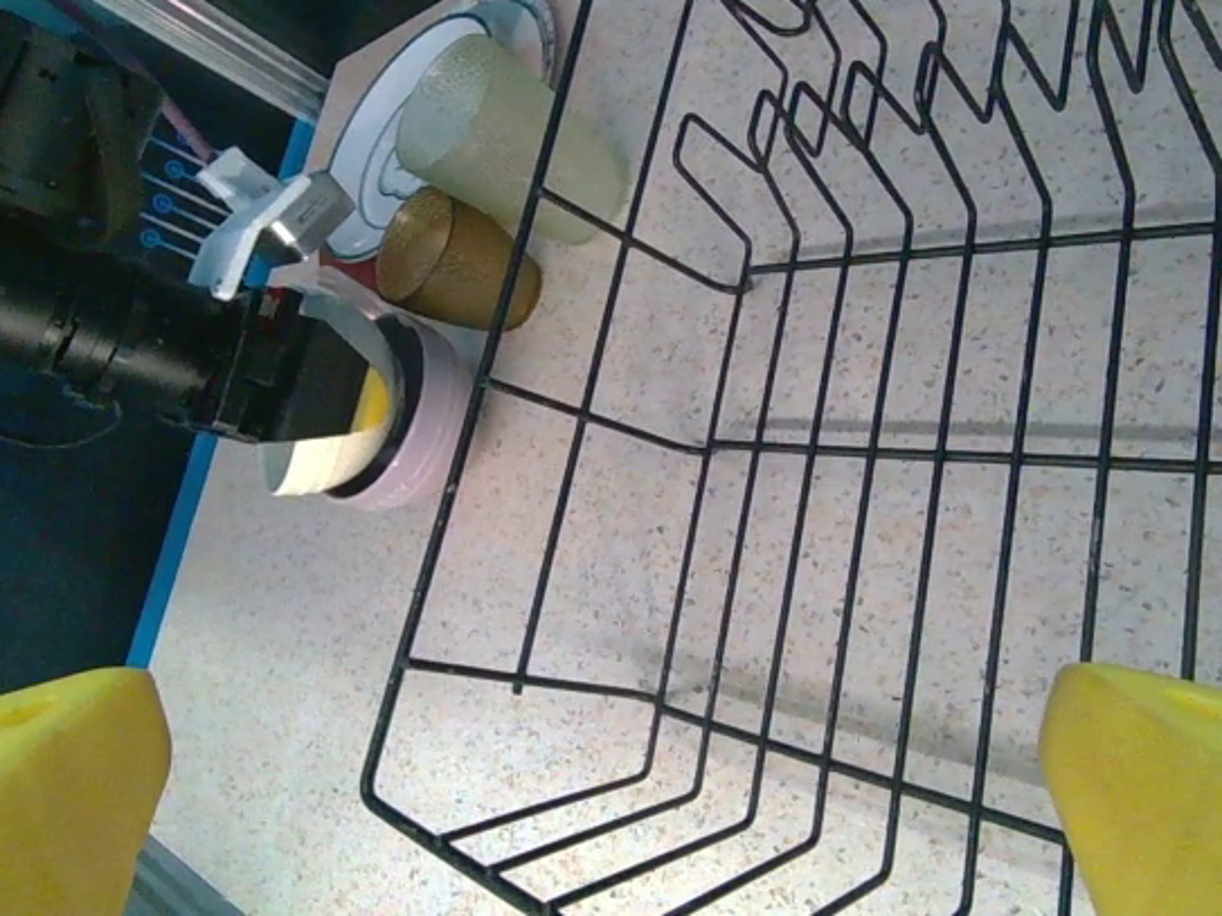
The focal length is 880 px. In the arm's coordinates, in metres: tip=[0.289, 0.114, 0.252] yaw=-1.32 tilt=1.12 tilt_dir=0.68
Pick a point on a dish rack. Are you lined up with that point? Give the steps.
Dish rack: at (968, 262)
Spot straight below the gripper: (1157, 800)
Offset right in the image ≈ -0.011 m
Offset up in the image ≈ 0.191 m
Image right, in the arm's axes = (cos(yaw), sin(yaw)) = (cos(-1.32), sin(-1.32)) = (0.248, -0.969)
Image up, in the arm's axes = (-sin(yaw), cos(yaw)) = (0.969, 0.248)
Move = offset right · image right + offset up · image up = -0.011 · (0.248, -0.969) + 0.191 · (0.969, 0.248) = (0.182, 0.058) m
Goal = tip + move = (0.289, 0.114) + (0.182, 0.058) = (0.471, 0.172) m
Distance to move = √(0.182² + 0.058²) = 0.191 m
Lined up (within 0.02 m)? 0.191 ≥ 0.02, so no
